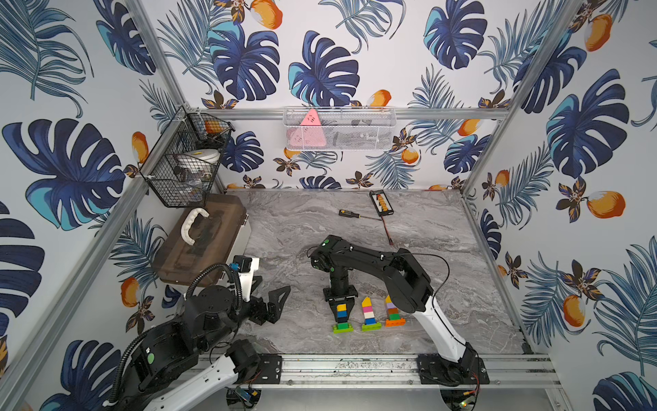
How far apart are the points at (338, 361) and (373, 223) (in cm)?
55.7
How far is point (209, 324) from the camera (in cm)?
43.3
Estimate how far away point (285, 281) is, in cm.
94.6
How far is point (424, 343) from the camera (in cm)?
81.3
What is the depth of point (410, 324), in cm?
84.8
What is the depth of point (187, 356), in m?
0.424
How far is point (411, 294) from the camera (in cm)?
57.1
